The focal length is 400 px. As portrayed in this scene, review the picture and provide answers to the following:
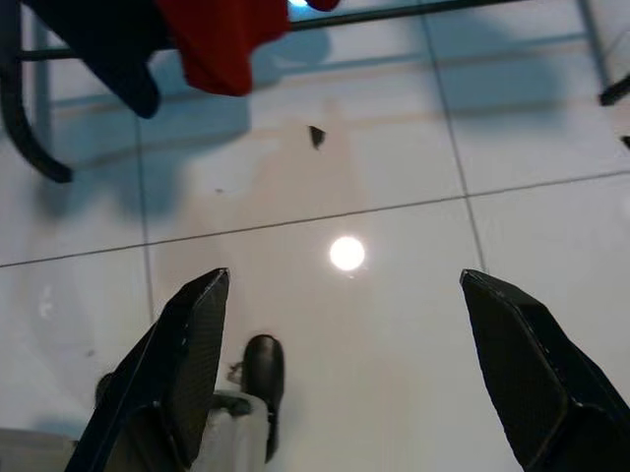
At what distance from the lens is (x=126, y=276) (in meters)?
0.663

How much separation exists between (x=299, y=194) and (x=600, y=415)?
2.034 feet

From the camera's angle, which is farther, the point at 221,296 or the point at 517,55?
the point at 517,55

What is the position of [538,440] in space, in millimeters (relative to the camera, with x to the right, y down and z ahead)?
(43, 41, 76)

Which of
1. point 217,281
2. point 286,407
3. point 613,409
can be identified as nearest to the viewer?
point 613,409

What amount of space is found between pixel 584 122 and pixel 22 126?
3.294ft

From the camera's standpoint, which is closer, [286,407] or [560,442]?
[560,442]

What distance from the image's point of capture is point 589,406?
0.066 metres

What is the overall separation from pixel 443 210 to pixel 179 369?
66.9 centimetres

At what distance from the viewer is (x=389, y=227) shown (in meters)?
0.673

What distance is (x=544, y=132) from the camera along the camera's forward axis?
738 mm

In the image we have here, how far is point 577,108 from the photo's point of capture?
76.3 centimetres

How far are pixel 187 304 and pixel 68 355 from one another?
0.673 metres

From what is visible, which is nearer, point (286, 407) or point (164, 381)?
point (164, 381)

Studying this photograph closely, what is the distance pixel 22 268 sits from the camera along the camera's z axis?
664 mm

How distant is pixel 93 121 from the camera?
2.422 ft

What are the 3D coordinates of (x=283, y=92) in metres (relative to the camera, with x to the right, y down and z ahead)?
(-0.056, -0.247, 0.732)

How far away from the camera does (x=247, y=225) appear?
0.666m

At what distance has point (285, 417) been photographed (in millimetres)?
599

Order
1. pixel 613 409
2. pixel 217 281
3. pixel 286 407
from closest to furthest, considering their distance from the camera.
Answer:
pixel 613 409
pixel 217 281
pixel 286 407

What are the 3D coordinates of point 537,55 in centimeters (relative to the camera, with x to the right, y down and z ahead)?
(44.1, -33.8, 78.4)

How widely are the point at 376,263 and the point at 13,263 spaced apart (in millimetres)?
606

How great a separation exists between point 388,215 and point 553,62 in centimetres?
47.5
